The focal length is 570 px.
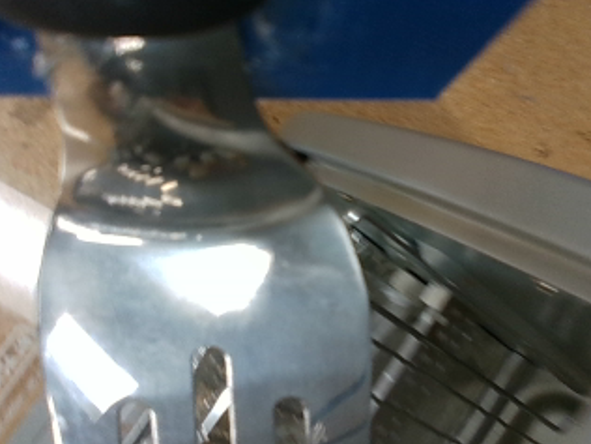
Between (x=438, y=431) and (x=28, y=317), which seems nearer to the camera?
(x=28, y=317)

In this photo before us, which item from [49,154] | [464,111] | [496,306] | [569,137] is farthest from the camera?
[569,137]

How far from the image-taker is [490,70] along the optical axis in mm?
372

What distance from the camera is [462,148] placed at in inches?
6.44

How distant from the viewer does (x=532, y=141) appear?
40.5 centimetres

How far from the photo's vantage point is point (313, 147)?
0.21 m

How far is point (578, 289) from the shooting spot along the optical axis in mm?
133

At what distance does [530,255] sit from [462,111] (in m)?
0.25

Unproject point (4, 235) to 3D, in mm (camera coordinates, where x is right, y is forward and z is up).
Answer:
(-132, 265, -6)

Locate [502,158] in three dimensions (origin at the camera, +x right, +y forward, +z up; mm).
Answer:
(56, 154, 17)

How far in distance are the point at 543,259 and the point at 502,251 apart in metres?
0.01

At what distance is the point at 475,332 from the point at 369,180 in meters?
0.14

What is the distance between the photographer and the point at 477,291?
20.9cm

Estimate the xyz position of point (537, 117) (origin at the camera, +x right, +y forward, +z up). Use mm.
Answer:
(170, 401, 74)

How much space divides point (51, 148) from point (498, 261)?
205mm

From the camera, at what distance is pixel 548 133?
410mm

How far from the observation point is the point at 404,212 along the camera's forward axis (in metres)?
0.17

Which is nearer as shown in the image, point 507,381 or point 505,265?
point 505,265

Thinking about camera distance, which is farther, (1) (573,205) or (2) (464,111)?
(2) (464,111)

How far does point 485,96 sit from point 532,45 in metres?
0.05

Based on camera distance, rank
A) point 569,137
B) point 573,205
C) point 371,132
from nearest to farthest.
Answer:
point 573,205, point 371,132, point 569,137

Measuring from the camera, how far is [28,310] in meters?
0.28
